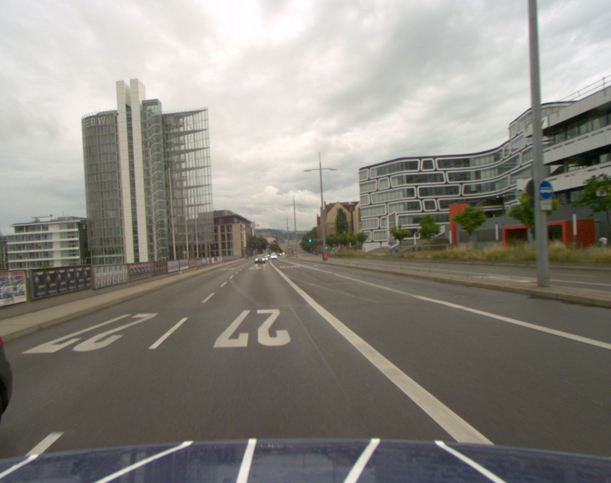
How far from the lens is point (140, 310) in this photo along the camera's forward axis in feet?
36.1

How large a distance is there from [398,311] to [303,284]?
1038 cm

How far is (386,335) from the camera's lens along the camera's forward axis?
8144 millimetres

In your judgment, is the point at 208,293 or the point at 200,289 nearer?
the point at 208,293

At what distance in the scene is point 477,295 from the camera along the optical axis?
14662mm

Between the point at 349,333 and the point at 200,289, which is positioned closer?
the point at 349,333

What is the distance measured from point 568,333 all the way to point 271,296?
1035 centimetres

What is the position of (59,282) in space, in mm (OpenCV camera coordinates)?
(-8054, 1307, 10702)

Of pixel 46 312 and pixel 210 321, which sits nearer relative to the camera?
pixel 210 321

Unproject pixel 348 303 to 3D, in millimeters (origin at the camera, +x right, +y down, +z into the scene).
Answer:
(1384, 2209, 13172)

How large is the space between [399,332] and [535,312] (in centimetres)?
451

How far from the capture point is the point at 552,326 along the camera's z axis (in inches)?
349

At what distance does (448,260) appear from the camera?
41.6m

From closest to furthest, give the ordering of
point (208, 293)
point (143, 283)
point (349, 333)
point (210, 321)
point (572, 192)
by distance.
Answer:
1. point (349, 333)
2. point (210, 321)
3. point (208, 293)
4. point (143, 283)
5. point (572, 192)

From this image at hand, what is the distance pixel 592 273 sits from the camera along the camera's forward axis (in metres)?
24.0

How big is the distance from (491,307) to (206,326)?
27.1 ft

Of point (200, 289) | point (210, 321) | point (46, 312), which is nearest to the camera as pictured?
point (210, 321)

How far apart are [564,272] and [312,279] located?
1594 cm

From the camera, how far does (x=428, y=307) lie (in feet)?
39.3

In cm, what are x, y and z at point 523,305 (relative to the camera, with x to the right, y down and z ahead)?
(639, 195, 1204)

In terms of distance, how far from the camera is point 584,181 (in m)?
49.8

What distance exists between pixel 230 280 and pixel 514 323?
53.4ft

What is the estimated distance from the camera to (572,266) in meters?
26.2
